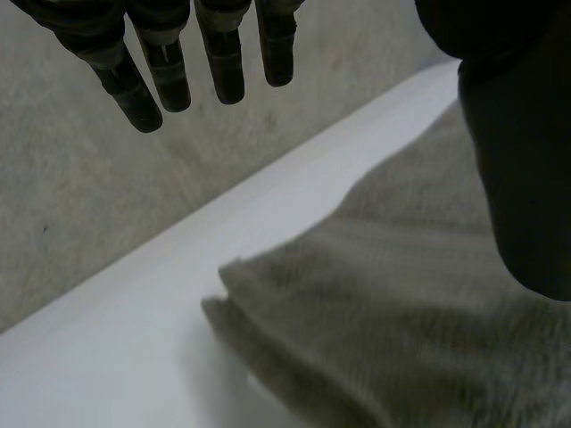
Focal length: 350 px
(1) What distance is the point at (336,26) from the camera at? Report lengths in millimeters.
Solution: It's roughly 739mm from the lens.
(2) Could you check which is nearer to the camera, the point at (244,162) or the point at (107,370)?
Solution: The point at (107,370).
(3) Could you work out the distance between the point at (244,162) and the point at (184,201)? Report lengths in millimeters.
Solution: Around 134mm.
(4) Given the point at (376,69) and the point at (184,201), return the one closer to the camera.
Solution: The point at (184,201) is closer.
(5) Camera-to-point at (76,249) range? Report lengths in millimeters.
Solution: It's 542mm away.
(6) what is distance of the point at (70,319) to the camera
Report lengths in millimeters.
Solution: Close to 440mm.
